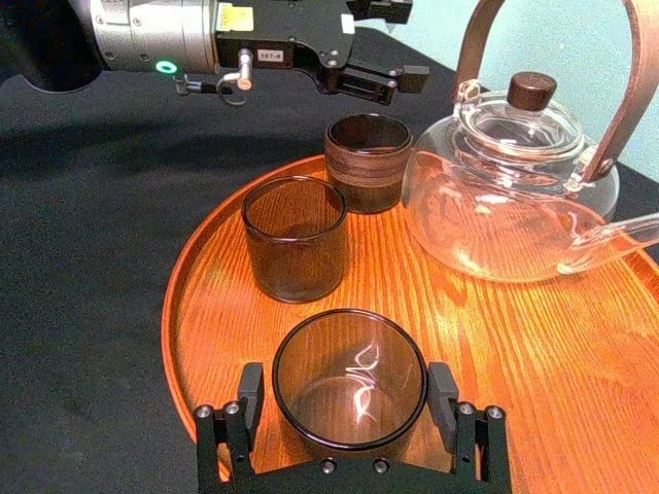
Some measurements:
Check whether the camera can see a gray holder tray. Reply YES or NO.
NO
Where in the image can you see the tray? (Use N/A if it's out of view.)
(535, 340)
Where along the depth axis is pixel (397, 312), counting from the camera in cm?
roughly 26.9 cm
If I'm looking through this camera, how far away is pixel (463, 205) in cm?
roughly 26.6 cm
